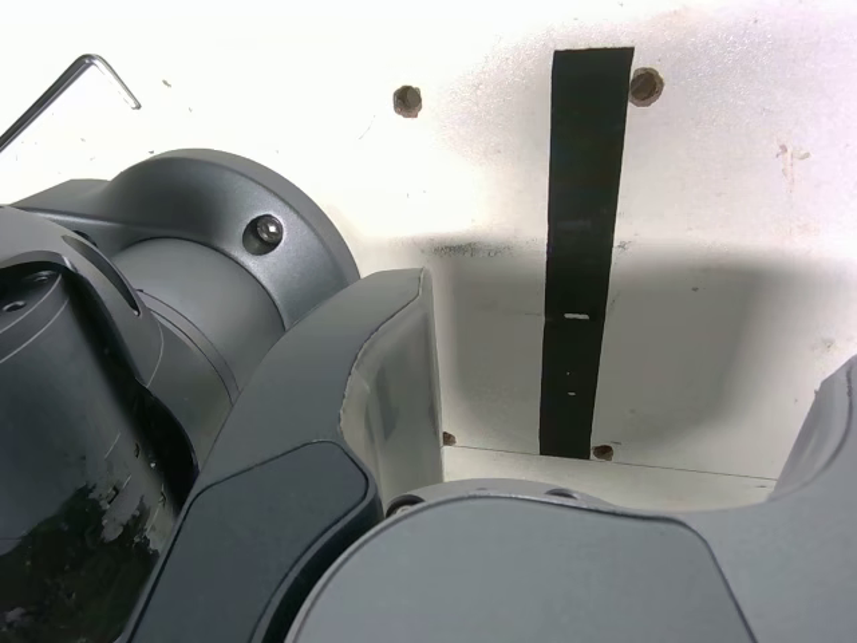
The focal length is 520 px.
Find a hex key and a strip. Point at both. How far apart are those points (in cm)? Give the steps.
Hex key: pixel (62, 86), depth ≈ 16.9 cm
Strip: pixel (584, 241), depth ≈ 16.2 cm
Difference in the image plane ≈ 17.6 cm
Depth difference = 16.9 - 16.2 = 0.7 cm
Straight-line distance = √(difference in the image plane² + depth difference²) = √(17.6² + 0.7²) = 17.6 cm
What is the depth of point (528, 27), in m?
0.134
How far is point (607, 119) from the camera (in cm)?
14.2
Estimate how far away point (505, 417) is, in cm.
20.8
